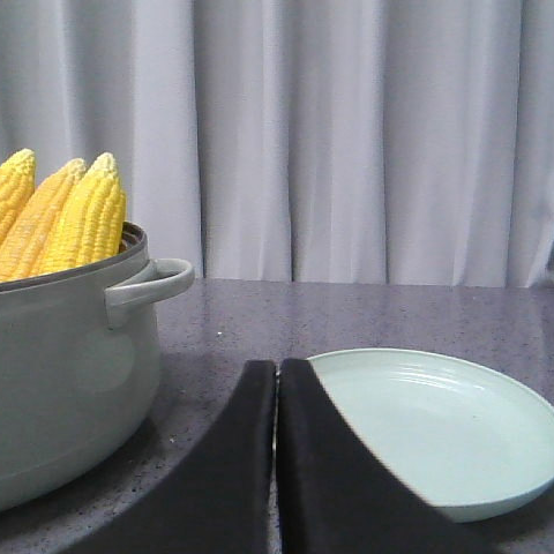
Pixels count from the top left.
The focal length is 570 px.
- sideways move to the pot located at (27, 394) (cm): 12.7 left
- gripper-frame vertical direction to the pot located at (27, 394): down
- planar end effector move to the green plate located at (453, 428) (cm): 11.5 right and 17.6 down
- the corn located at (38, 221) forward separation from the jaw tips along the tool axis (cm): 28.8
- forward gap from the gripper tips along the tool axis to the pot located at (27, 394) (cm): 14.3
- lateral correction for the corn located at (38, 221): left
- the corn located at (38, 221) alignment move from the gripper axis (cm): 17.0 left and 5.1 down
